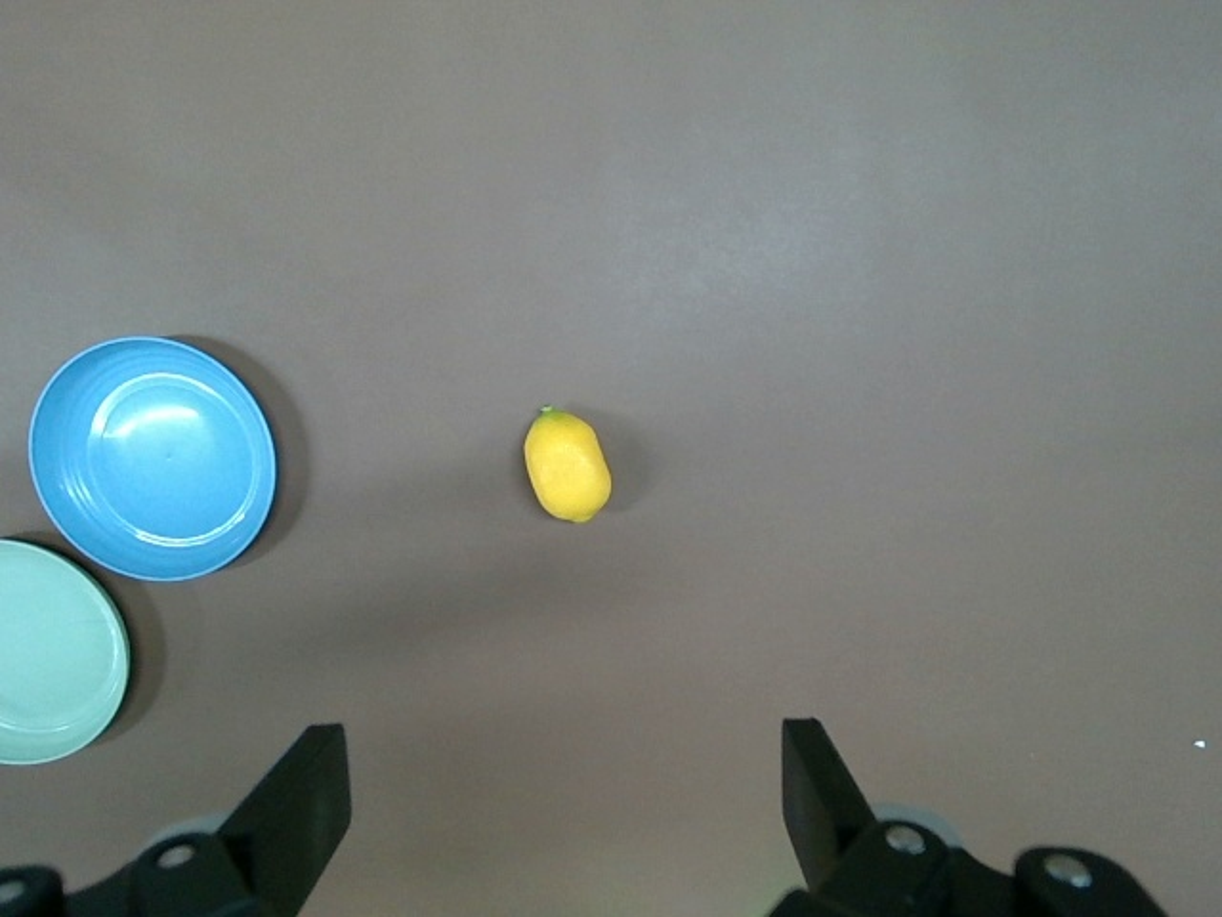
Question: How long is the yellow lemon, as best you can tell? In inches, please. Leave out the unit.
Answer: 3.6

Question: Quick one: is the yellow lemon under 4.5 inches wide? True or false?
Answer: true

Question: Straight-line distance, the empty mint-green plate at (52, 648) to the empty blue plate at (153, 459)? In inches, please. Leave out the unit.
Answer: 7.4

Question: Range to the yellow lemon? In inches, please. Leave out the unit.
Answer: 21.4

